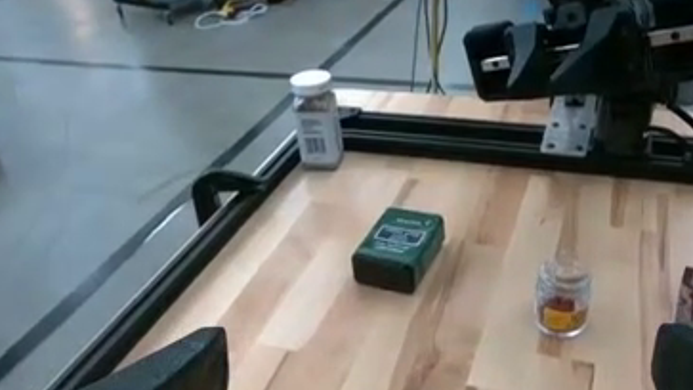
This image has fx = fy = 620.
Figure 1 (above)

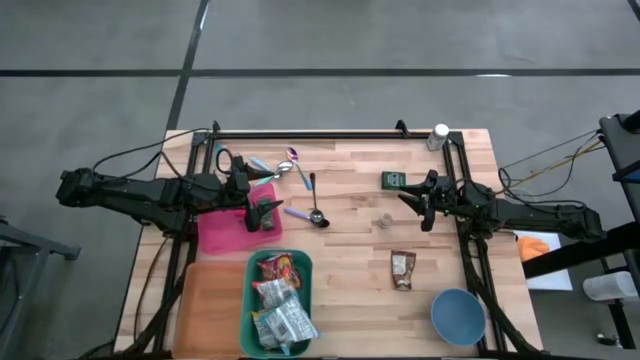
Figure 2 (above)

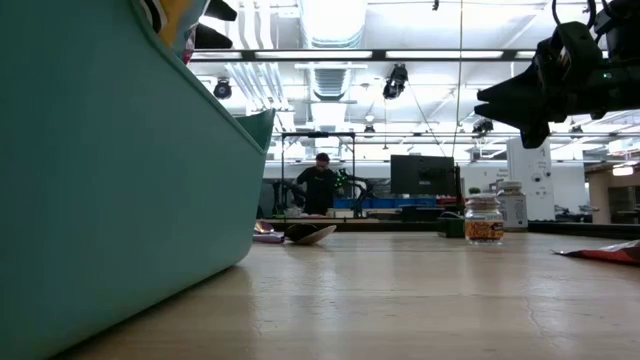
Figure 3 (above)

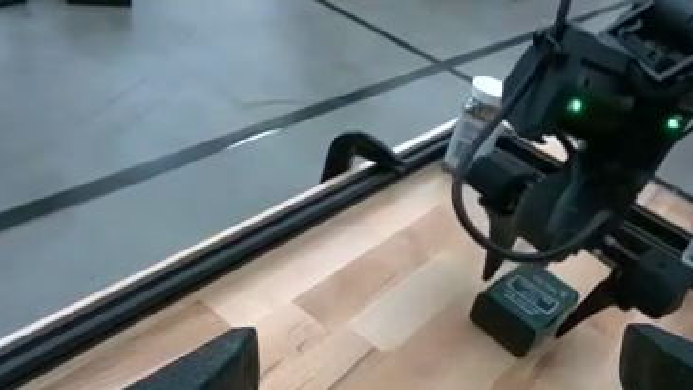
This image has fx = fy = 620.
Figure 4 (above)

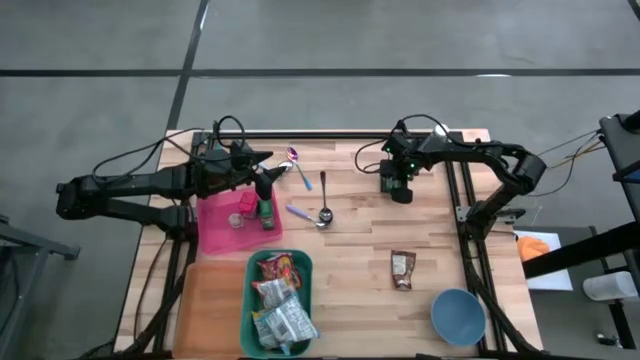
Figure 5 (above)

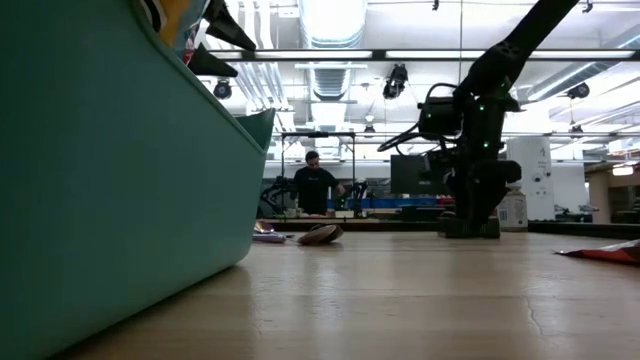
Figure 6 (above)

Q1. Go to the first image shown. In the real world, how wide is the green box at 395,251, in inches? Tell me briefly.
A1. Maybe 2.5 inches.

